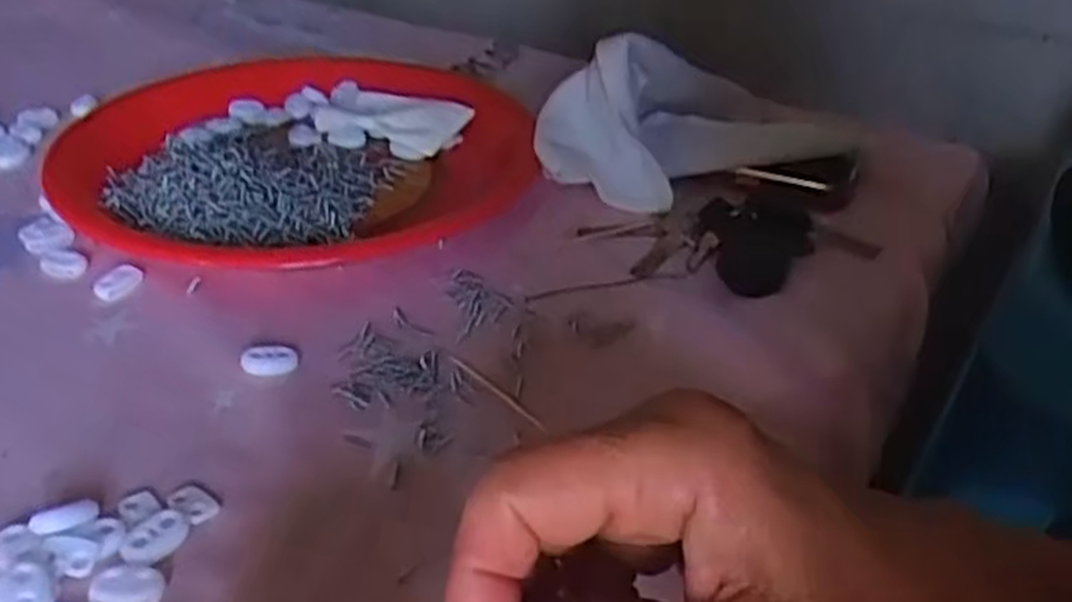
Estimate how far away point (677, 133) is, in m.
0.506
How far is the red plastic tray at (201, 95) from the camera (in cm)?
53.7
